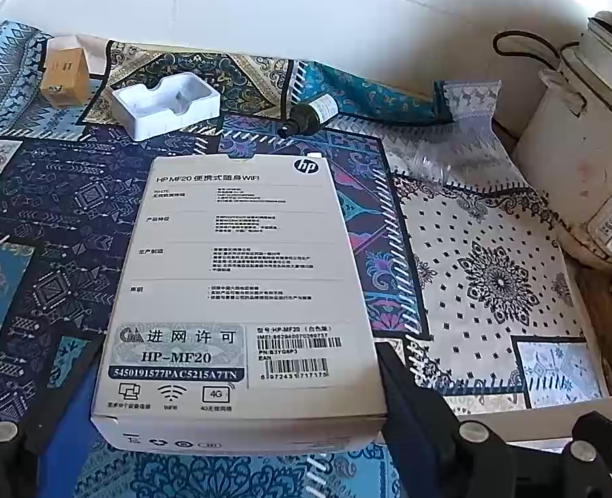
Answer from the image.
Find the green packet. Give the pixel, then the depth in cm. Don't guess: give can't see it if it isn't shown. can't see it
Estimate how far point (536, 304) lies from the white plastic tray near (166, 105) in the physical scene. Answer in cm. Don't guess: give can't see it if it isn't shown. Best guess: 45.4 centimeters.
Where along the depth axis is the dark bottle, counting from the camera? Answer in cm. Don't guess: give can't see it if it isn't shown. The camera is 43.7 centimeters from the dark bottle.
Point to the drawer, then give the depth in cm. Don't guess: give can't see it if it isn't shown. can't see it
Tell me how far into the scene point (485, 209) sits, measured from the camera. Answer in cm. Approximately 46.5 centimeters.
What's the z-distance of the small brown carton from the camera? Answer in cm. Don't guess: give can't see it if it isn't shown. Its depth is about 35.4 centimeters.
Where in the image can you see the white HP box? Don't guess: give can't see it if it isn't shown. (239, 281)
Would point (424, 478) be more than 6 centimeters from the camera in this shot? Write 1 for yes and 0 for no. 1
